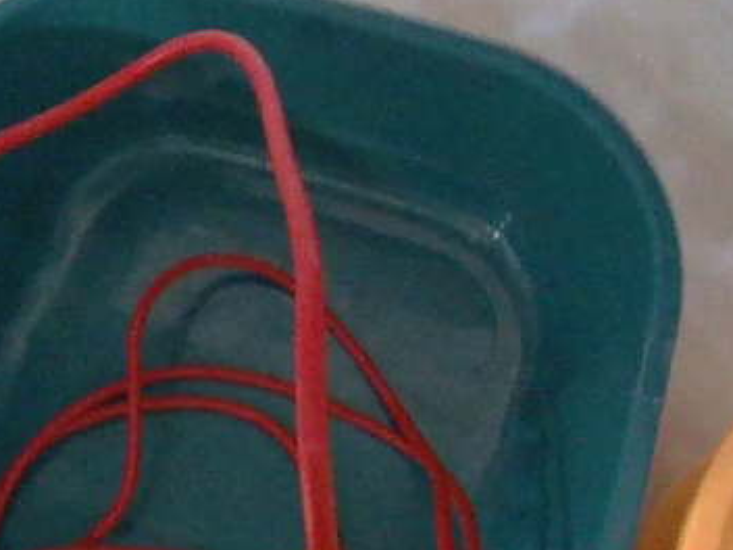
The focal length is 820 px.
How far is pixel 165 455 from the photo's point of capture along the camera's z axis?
0.208 meters

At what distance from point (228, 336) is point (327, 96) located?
68 mm

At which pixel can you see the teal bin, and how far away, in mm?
[602, 140], 167 mm

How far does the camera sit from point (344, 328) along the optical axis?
216 millimetres

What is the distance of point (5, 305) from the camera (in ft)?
0.692

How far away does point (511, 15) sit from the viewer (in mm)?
253

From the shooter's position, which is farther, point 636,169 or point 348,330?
point 348,330

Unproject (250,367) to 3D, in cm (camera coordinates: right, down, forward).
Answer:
(-3.1, 2.5, 21.5)

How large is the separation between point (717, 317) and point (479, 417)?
0.233 ft

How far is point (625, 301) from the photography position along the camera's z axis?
0.551 ft

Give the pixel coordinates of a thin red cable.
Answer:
[305,288]

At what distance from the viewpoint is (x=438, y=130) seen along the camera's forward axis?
0.197 meters

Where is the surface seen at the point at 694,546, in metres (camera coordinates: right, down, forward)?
(0.057, 0.047, 0.144)

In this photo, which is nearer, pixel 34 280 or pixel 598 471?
pixel 598 471

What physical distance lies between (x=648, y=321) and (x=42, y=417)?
150 millimetres

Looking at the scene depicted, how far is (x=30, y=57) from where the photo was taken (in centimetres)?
18.6

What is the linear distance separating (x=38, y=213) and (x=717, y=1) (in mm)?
209

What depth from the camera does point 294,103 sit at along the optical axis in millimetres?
205
